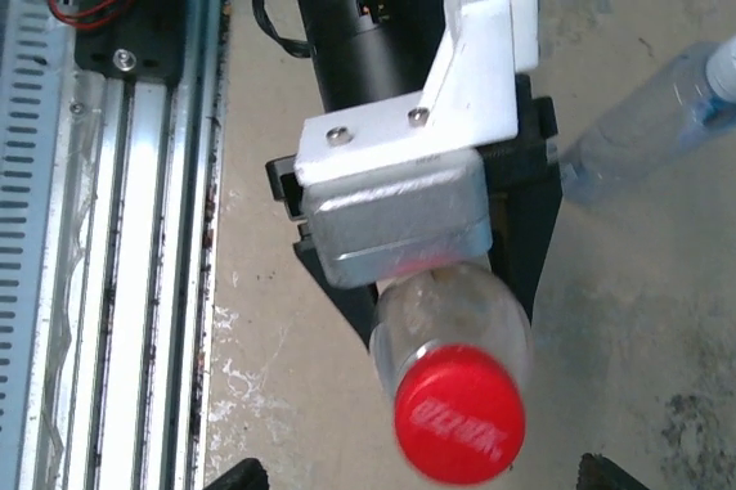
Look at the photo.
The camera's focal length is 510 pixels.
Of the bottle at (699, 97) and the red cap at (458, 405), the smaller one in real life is the red cap.
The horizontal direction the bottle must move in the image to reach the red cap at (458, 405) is left.
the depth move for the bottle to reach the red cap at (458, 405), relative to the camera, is closer
